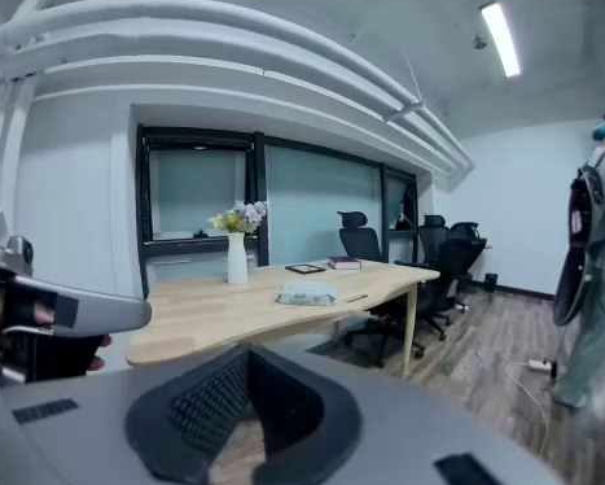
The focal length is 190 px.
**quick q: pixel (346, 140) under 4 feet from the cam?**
No

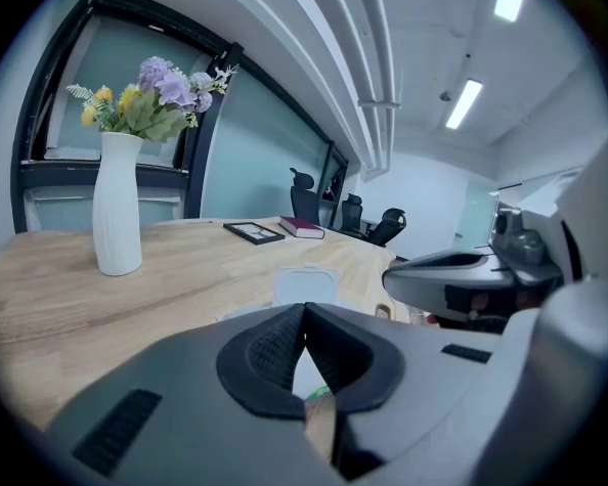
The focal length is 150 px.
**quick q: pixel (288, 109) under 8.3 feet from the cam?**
Yes

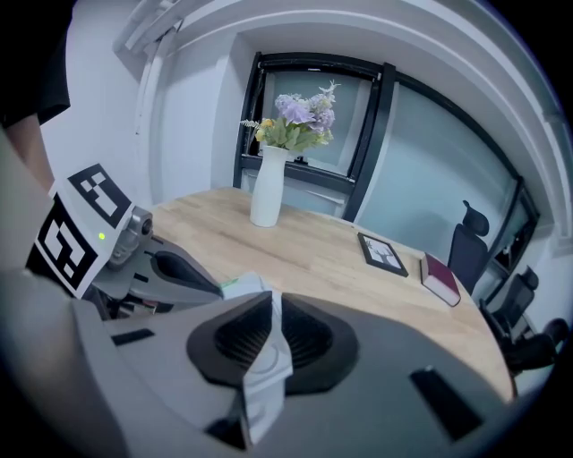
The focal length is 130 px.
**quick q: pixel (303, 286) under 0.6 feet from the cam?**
No

